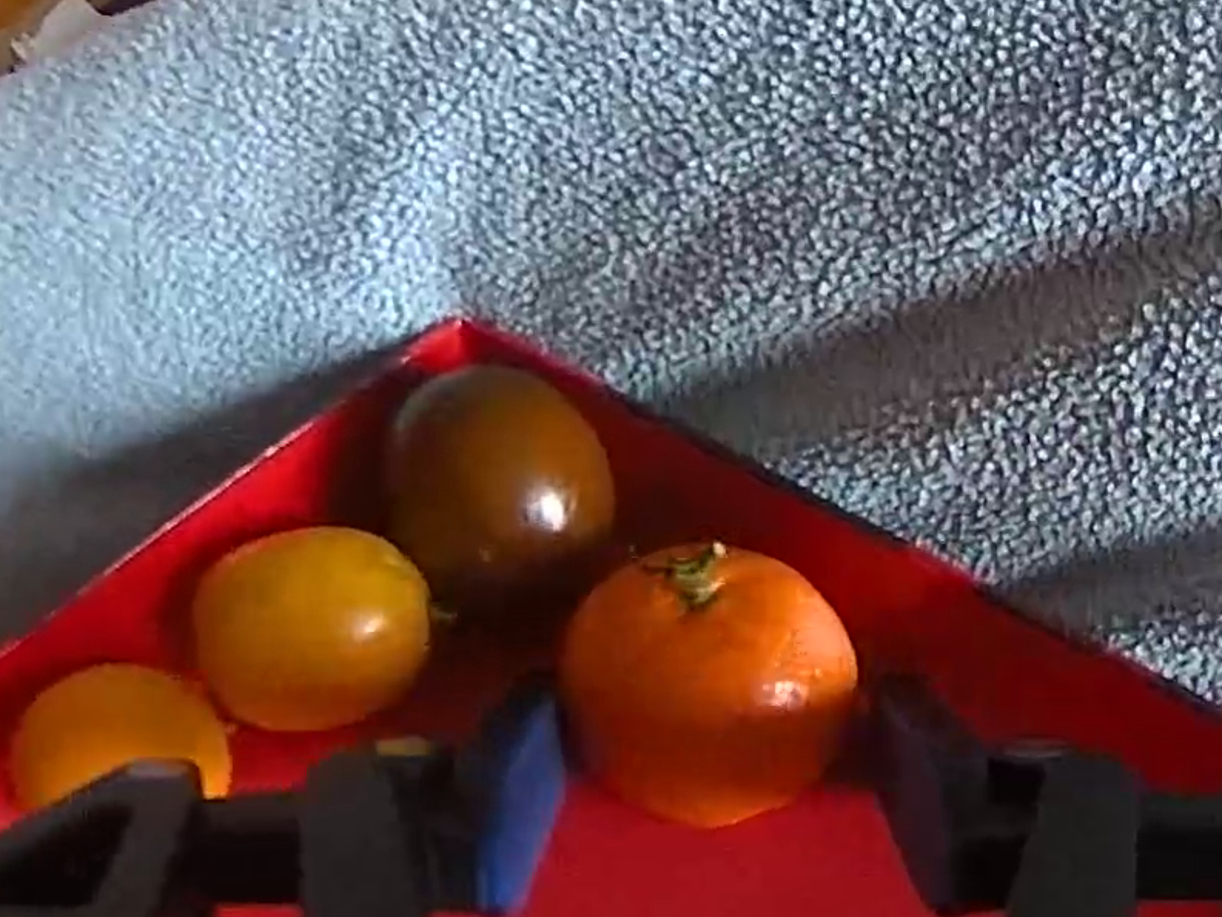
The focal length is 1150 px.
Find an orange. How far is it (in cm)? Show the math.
Location: (705, 672)
Edge pixels: (563, 649), (847, 720)
Size in pixels = sqrt((847 - 563)^2 + (720 - 649)^2) = 293 px
Physical size: about 3.5 cm
Distance = focal length * physical size / size in pixels = 1150 * 3.5 / 293 = 13.7 cm
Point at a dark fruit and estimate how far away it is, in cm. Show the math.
Location: (500, 492)
Edge pixels: (464, 368), (525, 596)
Size in pixels = sqrt((525 - 464)^2 + (596 - 368)^2) = 236 px
Physical size: about 3.6 cm
Distance = focal length * physical size / size in pixels = 1150 * 3.6 / 236 = 17.5 cm
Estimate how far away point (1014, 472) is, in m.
0.159
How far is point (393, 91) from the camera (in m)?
0.171
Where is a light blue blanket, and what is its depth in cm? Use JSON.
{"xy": [1065, 94], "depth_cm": 13.8}
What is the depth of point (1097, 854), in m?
0.075
